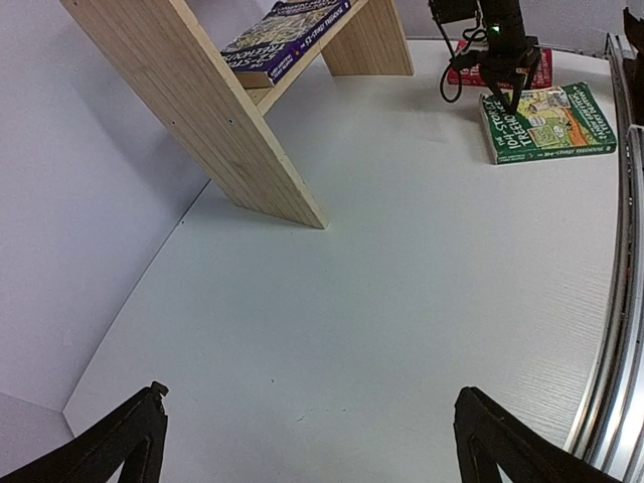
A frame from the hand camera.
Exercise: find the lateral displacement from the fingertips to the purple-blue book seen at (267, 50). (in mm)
55 mm left, approximately.

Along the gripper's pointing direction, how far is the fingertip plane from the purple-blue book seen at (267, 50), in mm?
About 360 mm along the axis.

